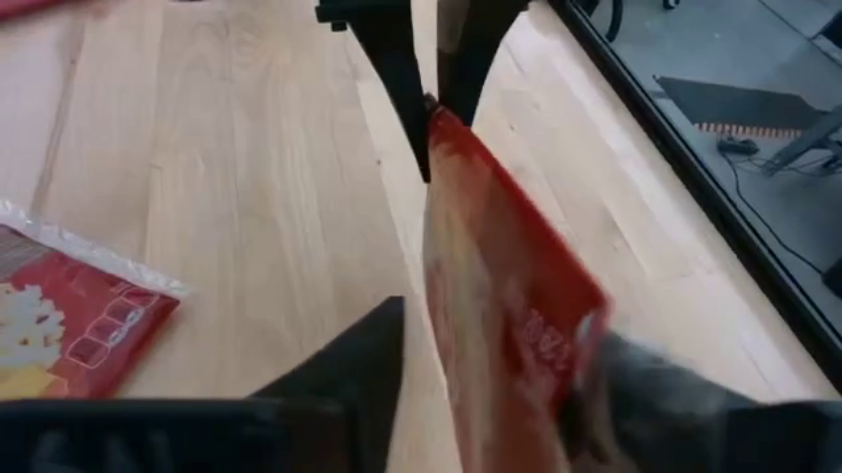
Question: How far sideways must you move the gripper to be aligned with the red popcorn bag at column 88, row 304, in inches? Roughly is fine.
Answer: Estimate: 6 inches left.

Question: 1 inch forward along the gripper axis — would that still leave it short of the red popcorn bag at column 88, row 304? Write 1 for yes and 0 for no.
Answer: 1

